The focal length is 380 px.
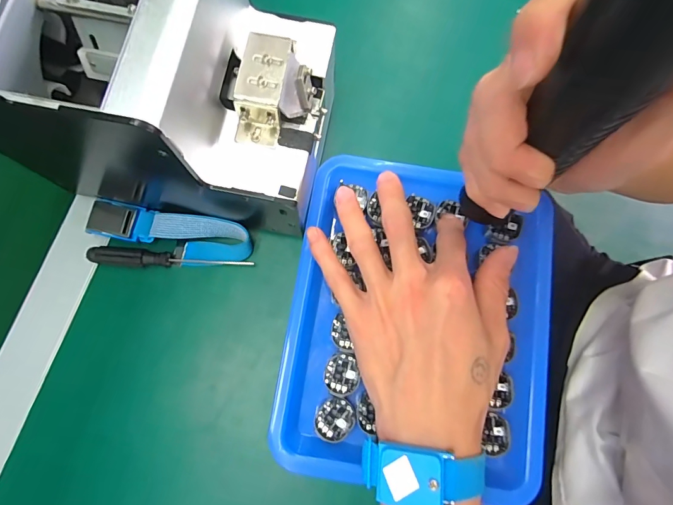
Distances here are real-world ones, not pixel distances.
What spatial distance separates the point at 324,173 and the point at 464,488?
0.208 m

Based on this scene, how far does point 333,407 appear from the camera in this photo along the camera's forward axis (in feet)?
0.847

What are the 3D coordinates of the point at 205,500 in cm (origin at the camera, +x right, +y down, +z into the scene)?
(-9.3, 17.5, 27.0)

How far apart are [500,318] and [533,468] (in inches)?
3.88

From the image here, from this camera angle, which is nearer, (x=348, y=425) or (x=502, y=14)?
(x=348, y=425)

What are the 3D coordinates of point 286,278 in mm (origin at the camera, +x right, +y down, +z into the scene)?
(-39, 20, 294)

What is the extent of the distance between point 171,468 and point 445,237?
0.254m

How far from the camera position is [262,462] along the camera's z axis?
10.71 inches

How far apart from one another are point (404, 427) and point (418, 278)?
0.264 feet

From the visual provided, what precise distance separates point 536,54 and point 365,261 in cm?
13.4

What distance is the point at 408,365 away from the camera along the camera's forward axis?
0.682 feet

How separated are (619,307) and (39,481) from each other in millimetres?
578

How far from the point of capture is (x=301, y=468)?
23.6 cm

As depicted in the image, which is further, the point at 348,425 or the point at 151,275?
the point at 151,275

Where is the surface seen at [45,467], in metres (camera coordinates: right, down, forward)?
(-0.205, 0.151, 0.269)

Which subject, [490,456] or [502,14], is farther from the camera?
[502,14]

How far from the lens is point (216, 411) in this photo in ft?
0.920

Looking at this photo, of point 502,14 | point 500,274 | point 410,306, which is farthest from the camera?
point 502,14

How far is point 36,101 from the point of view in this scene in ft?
0.530

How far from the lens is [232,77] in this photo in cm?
23.6

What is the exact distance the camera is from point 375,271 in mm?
227

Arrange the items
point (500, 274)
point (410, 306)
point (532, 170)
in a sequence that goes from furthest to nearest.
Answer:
point (500, 274)
point (410, 306)
point (532, 170)

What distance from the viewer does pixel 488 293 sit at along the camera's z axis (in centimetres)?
23.5
